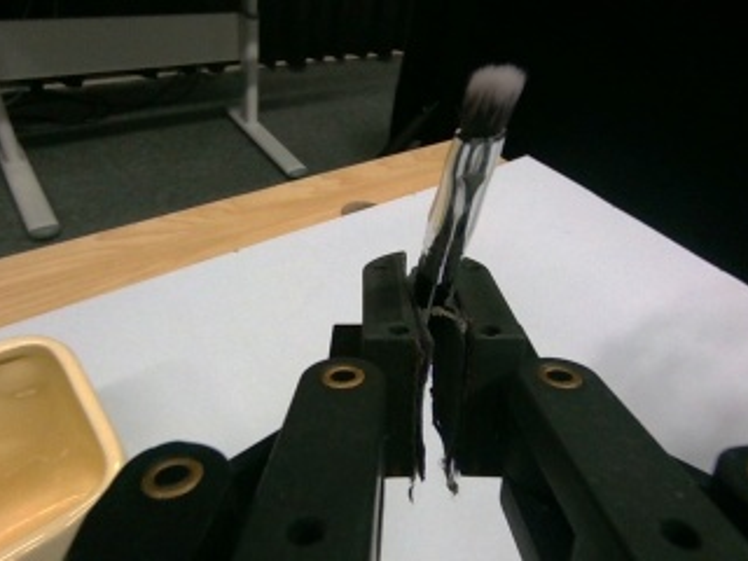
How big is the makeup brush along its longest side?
Best guess, 1.6 inches.
